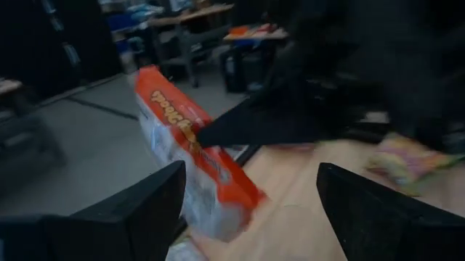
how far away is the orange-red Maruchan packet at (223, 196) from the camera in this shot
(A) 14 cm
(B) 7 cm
A

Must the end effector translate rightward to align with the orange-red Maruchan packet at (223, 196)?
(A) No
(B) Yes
A

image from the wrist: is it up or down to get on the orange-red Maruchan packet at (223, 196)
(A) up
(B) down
B

